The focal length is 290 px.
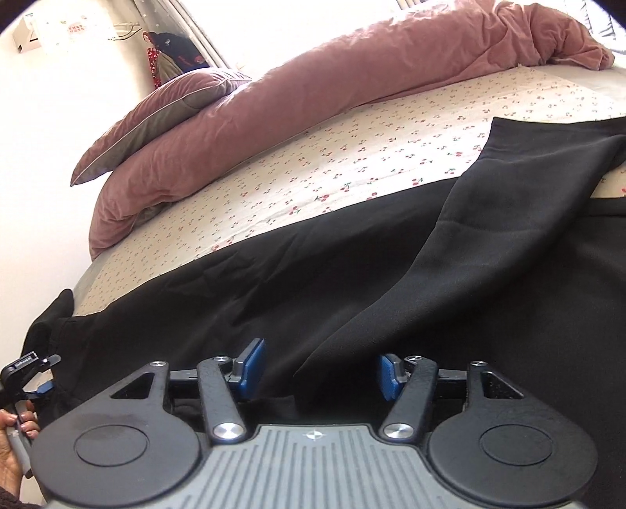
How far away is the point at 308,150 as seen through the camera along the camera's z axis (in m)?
0.48

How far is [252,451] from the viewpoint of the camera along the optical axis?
0.05 metres

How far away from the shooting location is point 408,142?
34.0 cm

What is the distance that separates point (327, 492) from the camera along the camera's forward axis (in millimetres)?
39

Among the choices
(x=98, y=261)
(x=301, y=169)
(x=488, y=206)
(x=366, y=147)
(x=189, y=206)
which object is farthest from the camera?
(x=98, y=261)

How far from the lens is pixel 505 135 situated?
21.4 cm

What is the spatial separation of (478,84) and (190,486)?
26.61 inches

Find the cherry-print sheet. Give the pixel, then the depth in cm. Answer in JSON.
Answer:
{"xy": [352, 149], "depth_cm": 39.9}

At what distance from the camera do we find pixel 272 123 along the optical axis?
1.815 feet

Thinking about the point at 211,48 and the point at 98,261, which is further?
the point at 211,48

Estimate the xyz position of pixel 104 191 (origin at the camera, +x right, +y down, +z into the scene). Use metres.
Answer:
(-0.686, -0.274, 0.728)

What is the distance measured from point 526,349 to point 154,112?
0.87m

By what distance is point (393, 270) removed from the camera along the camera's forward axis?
0.531 ft

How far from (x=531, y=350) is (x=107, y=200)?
1.00 metres

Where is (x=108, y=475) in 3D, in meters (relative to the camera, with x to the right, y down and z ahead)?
(-0.039, 0.037, 0.034)

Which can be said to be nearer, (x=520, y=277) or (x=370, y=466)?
(x=370, y=466)

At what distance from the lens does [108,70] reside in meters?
1.40

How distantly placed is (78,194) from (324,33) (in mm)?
2132
